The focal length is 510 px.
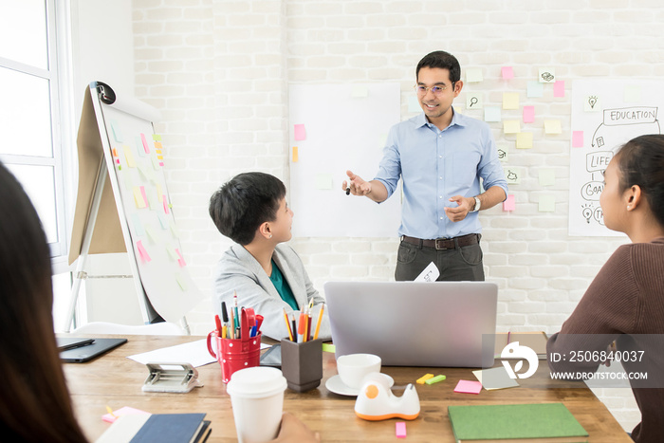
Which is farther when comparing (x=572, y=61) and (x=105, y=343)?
(x=572, y=61)

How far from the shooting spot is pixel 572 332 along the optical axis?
46.6 inches

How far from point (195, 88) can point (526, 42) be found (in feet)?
7.01

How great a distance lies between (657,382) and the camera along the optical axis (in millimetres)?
1166

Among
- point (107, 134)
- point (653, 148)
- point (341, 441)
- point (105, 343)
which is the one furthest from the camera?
point (107, 134)

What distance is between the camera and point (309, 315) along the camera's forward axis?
1.16 meters

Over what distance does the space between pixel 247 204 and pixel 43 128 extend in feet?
5.42

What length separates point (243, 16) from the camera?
124 inches

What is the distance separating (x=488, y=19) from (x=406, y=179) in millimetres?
1177

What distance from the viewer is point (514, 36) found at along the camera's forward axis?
314cm

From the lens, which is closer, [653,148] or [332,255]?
[653,148]

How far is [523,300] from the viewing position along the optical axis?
3.23 meters

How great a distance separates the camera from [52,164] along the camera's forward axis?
274 centimetres

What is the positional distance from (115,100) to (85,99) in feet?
0.39

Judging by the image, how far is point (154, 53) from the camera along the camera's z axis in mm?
3369

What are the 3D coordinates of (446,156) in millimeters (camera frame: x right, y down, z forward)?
(632, -356, 2799)

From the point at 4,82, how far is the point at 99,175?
0.80m

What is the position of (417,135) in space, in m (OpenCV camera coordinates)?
(0.48, -0.49, 2.86)

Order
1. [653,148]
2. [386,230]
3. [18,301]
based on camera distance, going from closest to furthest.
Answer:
[18,301] → [653,148] → [386,230]

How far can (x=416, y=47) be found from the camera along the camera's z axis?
125 inches

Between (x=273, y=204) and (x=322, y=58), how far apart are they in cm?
180

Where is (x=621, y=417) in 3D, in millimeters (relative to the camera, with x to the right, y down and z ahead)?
(1794, 1215, 3135)

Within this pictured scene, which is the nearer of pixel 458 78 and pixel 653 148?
pixel 653 148
